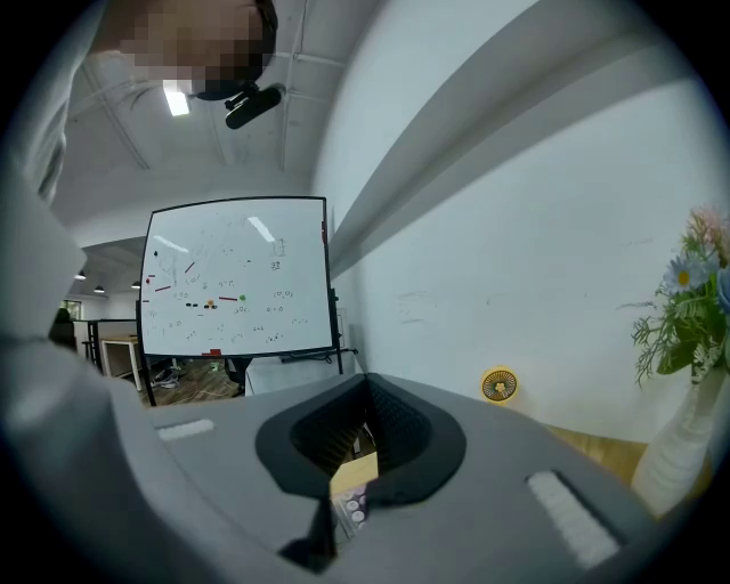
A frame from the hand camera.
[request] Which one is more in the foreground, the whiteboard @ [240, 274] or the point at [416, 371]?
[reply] That would be the point at [416, 371].
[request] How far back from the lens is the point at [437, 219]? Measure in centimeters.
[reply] 48 centimeters from the camera.
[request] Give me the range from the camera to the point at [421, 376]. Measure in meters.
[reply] It's about 0.57 meters away.
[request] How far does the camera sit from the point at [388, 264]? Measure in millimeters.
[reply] I'd say 755 millimeters.
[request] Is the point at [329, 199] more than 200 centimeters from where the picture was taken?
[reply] nope
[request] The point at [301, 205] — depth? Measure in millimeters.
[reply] Roughly 899 millimeters.
